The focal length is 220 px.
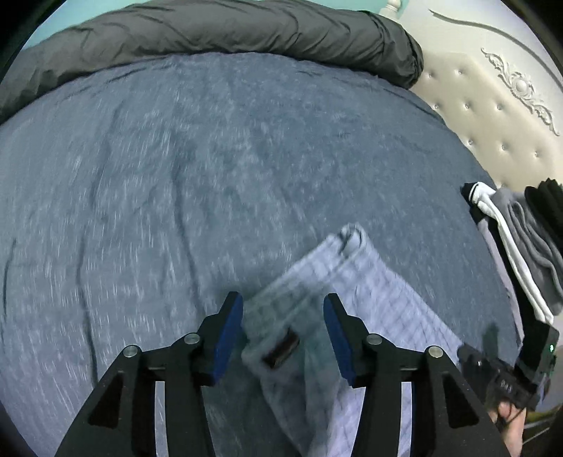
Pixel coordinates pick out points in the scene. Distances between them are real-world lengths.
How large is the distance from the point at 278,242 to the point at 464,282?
0.969 ft

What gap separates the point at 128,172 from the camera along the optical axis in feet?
0.61

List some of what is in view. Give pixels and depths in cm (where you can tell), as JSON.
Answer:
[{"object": "blue patterned bedspread", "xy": [210, 175], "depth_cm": 21.3}, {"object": "light blue checked garment", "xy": [355, 281], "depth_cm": 19.6}, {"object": "cream tufted headboard", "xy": [482, 105]}, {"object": "rolled grey duvet", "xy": [218, 31]}, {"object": "dark label", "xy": [281, 349], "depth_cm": 14.7}]

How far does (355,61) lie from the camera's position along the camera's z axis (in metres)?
0.52

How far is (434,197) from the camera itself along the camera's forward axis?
317 mm

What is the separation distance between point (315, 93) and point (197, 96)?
0.24 meters

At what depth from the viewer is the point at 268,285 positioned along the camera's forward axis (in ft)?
0.58

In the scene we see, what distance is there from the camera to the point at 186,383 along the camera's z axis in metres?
0.05

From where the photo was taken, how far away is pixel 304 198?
23.2 centimetres

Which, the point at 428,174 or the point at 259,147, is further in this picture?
the point at 428,174

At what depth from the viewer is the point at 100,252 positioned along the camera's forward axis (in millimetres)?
141

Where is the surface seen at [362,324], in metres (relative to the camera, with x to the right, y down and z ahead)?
(0.035, 0.038, 0.085)

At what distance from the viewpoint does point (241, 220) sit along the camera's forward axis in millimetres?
197

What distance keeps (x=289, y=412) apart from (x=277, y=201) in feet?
0.64

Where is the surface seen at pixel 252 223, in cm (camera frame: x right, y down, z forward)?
(-2.8, -1.3, 19.9)

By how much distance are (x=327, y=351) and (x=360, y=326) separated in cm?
9.1

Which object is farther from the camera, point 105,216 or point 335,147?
point 335,147

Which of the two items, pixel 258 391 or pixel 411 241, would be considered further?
pixel 411 241
